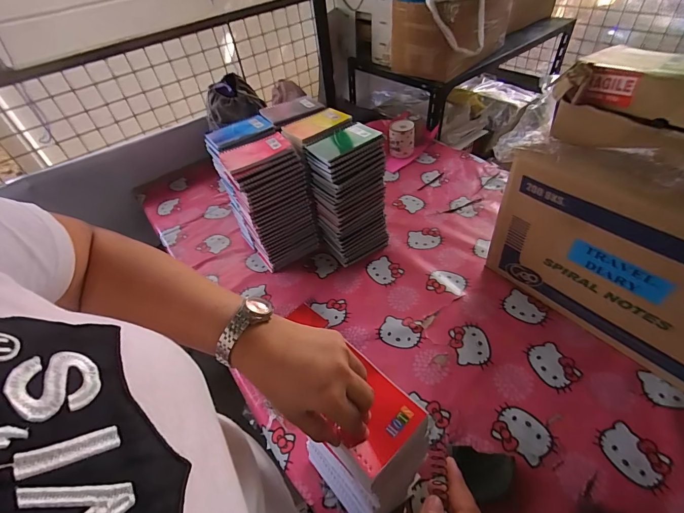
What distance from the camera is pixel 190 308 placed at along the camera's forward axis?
30.7 cm

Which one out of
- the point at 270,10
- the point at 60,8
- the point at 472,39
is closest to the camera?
the point at 472,39

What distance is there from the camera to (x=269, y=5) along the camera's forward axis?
1152 millimetres

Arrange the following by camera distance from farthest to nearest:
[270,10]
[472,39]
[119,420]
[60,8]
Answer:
[60,8], [270,10], [472,39], [119,420]

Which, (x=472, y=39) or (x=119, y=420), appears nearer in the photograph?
(x=119, y=420)

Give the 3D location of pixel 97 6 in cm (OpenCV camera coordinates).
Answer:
(-130.1, -132.6, 183.3)

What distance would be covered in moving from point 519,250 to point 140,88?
1.134 meters

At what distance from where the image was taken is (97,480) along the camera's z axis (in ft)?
0.508

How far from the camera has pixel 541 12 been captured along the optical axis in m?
1.509

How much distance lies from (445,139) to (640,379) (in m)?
0.933

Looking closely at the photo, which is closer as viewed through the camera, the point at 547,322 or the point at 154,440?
the point at 154,440

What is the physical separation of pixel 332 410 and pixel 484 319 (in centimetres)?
51.1

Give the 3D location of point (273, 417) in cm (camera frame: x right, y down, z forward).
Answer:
(-11.8, 27.9, 59.4)

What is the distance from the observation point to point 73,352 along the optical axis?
0.612 feet

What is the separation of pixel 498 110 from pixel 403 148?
0.602 metres

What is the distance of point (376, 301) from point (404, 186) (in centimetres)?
42.4

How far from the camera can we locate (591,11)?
54.29 inches

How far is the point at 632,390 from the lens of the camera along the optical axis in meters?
0.562

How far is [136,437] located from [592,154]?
625 mm

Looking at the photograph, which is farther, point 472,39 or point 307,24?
point 307,24

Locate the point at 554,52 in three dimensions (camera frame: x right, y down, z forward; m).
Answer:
(0.961, -0.920, 1.554)

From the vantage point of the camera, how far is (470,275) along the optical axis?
2.508 feet

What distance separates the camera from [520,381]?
594mm
